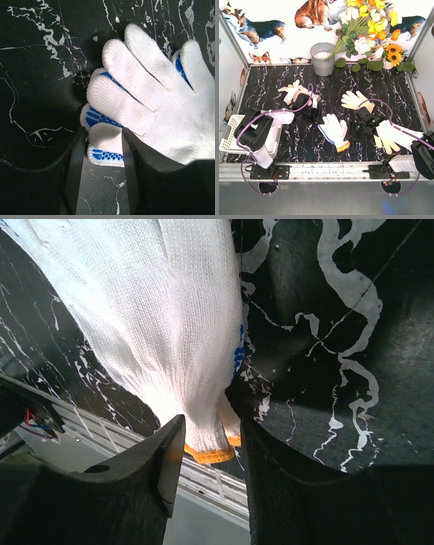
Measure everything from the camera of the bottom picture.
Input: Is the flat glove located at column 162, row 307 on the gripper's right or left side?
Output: Left.
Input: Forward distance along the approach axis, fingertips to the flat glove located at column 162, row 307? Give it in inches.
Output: Approximately 1.2 inches.
